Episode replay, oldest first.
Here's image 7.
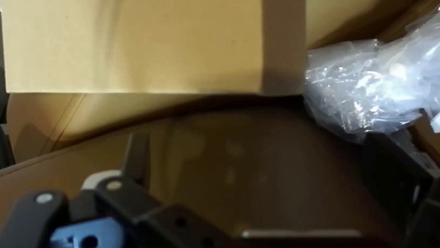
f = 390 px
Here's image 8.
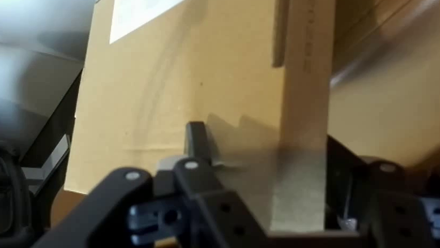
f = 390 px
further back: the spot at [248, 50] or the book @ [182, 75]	book @ [182, 75]
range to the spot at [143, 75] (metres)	0.217
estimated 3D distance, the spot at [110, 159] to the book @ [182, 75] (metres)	0.085
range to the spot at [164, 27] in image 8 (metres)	0.205
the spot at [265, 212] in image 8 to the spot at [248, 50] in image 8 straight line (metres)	0.061
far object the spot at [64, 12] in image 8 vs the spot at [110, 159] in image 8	spot at [64, 12] in image 8
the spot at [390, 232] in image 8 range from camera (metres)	0.094
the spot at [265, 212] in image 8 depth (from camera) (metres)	0.136
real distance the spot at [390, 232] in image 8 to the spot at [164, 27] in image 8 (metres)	0.151
